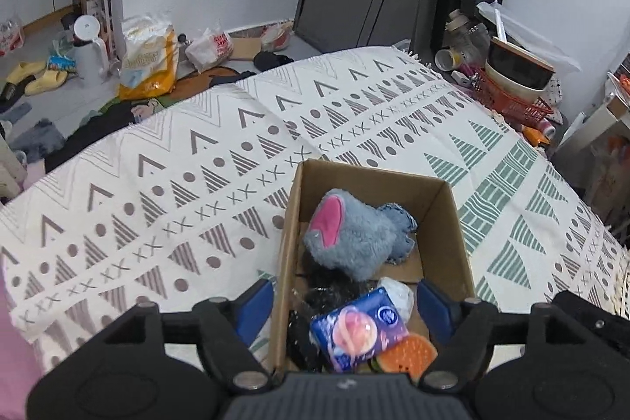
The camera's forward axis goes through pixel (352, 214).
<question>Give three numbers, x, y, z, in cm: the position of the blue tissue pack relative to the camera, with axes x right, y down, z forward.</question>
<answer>1.0, 10.1, 25.2</answer>
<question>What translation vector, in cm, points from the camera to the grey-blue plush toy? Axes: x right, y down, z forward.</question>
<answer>0.4, 2.4, 27.3</answer>
